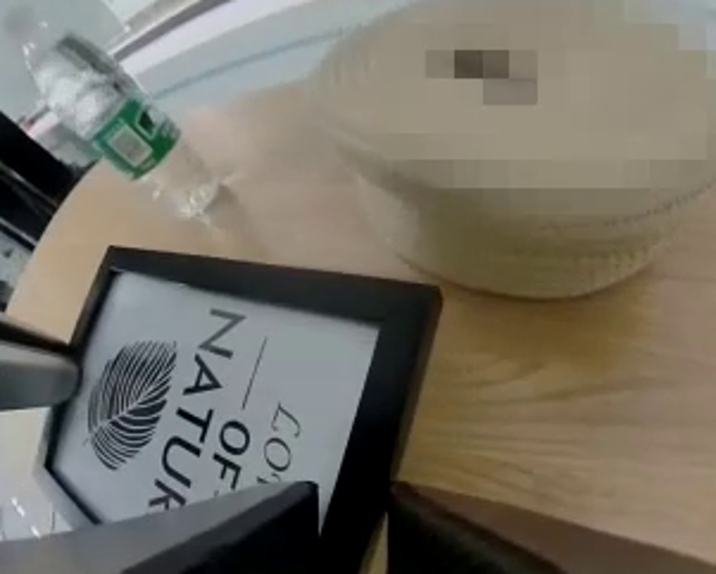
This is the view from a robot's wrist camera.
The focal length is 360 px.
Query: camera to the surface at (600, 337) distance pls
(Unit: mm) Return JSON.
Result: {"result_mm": 172}
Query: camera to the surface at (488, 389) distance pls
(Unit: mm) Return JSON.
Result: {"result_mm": 181}
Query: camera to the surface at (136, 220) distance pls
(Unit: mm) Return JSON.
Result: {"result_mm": 384}
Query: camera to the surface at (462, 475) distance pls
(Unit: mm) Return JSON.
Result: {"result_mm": 166}
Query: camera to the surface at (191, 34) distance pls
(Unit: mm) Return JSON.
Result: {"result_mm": 1107}
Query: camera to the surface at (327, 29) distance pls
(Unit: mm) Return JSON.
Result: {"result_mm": 899}
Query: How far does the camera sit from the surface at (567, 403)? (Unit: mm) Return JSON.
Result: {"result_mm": 164}
